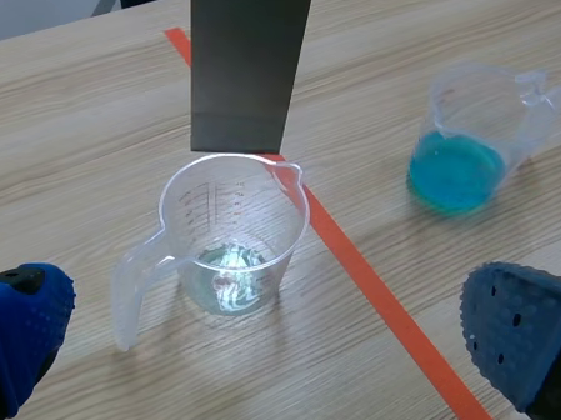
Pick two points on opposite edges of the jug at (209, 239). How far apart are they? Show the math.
True size: about 12.3 cm
Edges: (115, 268), (307, 210)
Size in the image = sqrt((307 - 115)^2 + (268 - 210)^2) = 201 px
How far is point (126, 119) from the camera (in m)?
0.476
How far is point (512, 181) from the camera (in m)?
0.443
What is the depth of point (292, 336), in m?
0.356
